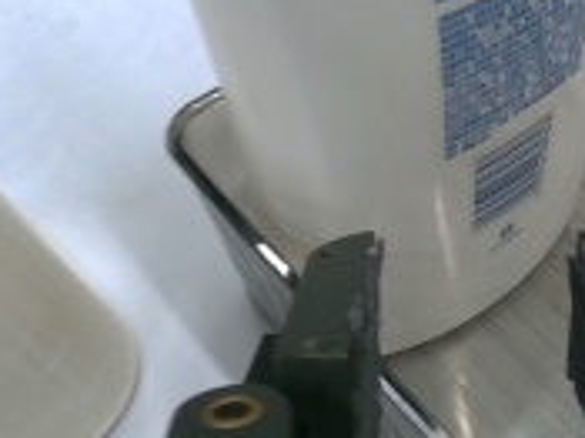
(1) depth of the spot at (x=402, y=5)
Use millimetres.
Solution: Its depth is about 111 mm.
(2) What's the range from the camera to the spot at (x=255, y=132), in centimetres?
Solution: It's roughly 14.2 cm from the lens.
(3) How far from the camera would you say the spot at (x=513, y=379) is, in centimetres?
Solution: It's 20.1 cm away.
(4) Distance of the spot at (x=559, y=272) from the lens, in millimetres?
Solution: 216 mm or so.
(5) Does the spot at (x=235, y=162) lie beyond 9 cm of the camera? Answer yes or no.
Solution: yes
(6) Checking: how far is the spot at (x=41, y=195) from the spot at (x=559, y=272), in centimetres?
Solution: Around 17.8 cm, point to point.
